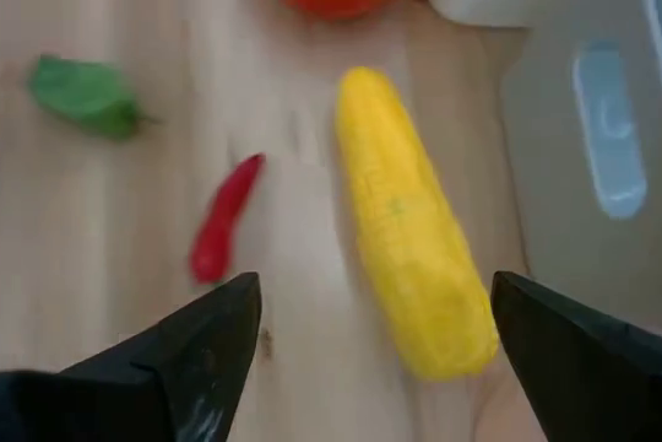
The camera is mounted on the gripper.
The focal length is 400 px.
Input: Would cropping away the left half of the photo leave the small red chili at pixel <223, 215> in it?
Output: no
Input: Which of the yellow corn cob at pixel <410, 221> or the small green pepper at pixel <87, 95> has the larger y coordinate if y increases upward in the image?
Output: the small green pepper
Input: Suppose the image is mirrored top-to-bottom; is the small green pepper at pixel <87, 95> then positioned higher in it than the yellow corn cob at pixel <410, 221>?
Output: no
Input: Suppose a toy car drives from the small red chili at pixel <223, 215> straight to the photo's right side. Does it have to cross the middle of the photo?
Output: yes
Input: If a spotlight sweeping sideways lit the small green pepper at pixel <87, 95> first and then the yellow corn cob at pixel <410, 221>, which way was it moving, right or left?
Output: right
